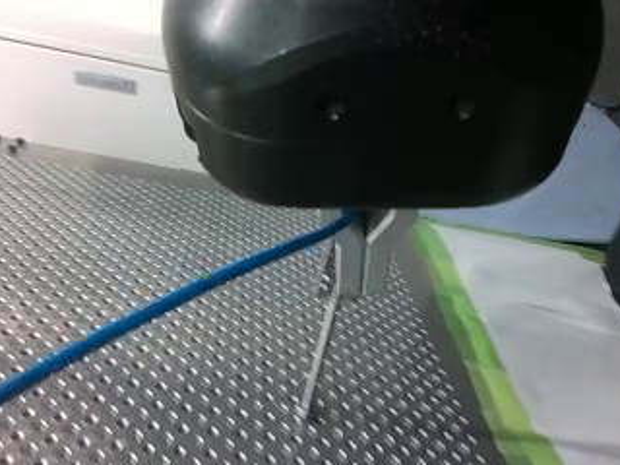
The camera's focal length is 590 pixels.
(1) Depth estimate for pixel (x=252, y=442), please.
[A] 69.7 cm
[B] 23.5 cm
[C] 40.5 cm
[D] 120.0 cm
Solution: C
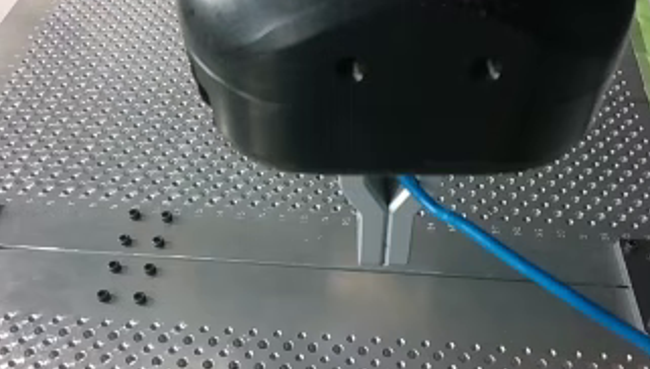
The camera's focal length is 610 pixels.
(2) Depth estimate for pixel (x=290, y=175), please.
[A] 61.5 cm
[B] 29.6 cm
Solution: A
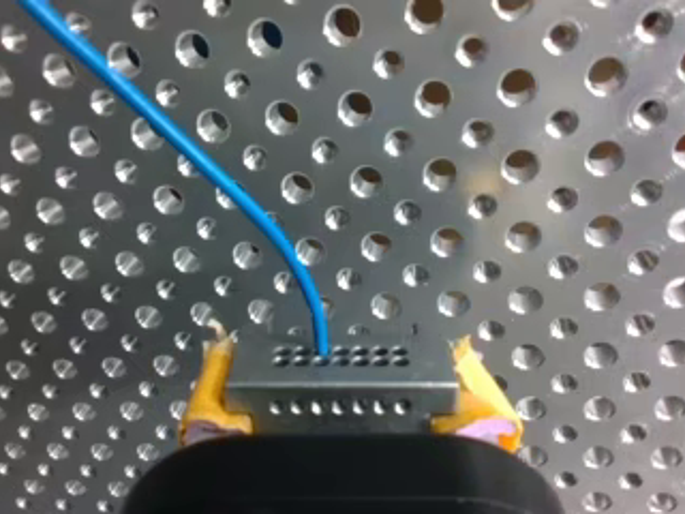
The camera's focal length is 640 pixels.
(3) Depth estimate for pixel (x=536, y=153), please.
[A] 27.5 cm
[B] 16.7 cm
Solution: B
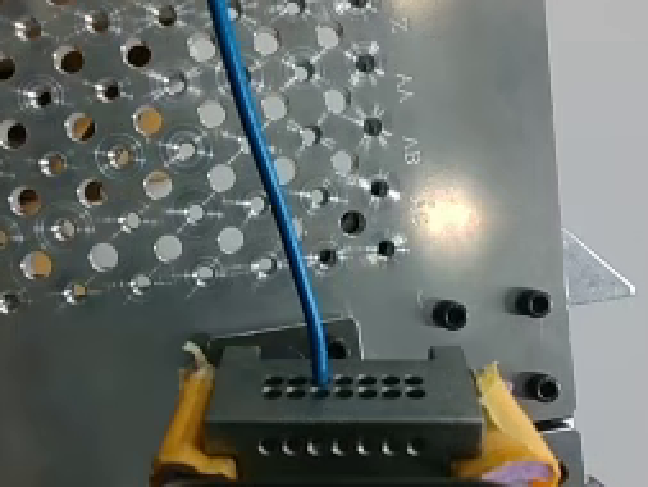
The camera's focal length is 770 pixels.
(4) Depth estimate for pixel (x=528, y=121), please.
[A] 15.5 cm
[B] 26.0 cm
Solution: B
